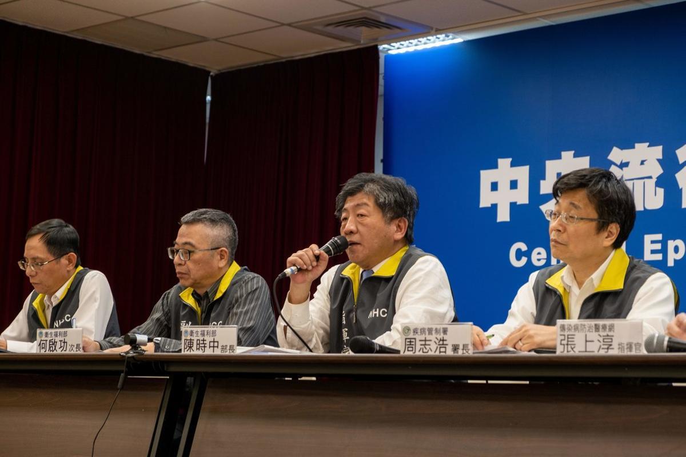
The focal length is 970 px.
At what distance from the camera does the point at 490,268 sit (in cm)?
489

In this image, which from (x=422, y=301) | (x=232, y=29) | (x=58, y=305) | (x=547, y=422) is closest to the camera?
(x=547, y=422)

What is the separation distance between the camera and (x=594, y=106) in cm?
465

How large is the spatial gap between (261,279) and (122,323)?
3053 mm

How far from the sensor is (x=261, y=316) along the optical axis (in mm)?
2896

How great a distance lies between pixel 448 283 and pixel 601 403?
1127mm

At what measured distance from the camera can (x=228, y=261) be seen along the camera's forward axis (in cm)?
307

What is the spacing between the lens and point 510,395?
1.65 metres

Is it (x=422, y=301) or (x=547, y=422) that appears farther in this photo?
(x=422, y=301)

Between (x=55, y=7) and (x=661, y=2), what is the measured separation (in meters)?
2.97

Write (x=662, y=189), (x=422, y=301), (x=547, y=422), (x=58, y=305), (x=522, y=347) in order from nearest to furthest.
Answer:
(x=547, y=422) < (x=522, y=347) < (x=422, y=301) < (x=58, y=305) < (x=662, y=189)

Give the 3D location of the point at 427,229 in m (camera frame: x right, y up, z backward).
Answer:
(0.45, 0.00, -5.18)

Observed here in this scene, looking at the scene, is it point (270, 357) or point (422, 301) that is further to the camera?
point (422, 301)

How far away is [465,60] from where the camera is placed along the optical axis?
516cm

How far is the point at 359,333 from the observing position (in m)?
2.68

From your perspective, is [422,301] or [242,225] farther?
[242,225]

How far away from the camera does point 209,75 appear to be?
6219 mm

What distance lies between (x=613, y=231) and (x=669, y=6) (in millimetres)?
2535

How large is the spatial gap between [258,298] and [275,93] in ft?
10.4

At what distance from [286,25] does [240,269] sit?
2.40m

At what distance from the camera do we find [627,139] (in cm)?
452

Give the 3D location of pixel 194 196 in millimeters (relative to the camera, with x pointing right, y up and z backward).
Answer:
(-944, 201, -6176)

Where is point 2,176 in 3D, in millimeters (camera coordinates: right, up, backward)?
(-1833, 278, -5238)
